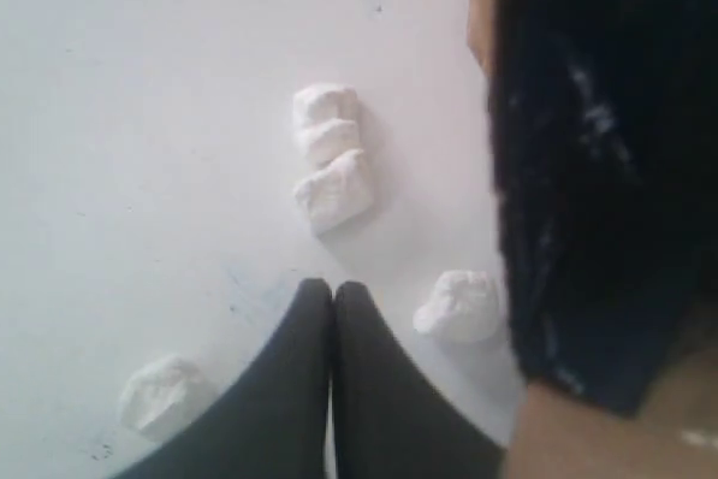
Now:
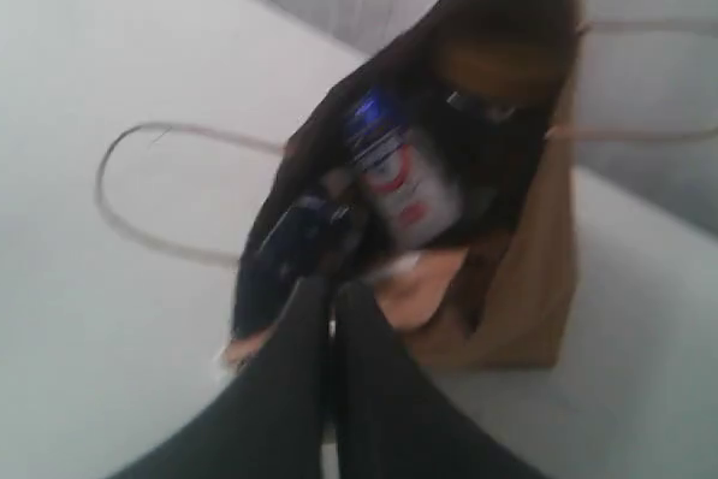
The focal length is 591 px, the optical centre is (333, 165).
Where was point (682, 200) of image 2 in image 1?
out of view
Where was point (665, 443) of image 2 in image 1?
out of view
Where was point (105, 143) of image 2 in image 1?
out of view
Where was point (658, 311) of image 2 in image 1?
out of view
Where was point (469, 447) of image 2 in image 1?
on the gripper
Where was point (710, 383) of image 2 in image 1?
out of view
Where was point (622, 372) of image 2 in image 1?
out of view
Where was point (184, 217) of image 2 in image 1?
out of view
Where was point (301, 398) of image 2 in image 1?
on the gripper
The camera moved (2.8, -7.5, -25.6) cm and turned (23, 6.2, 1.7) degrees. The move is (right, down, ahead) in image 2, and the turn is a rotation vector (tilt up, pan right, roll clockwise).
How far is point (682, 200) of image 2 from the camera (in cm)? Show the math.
Match in image 1: out of view, so can't triangulate
Depth by eye ~ 66.8 cm
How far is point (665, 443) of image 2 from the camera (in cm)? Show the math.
Match in image 1: out of view, so can't triangulate
Depth by eye ~ 43.0 cm
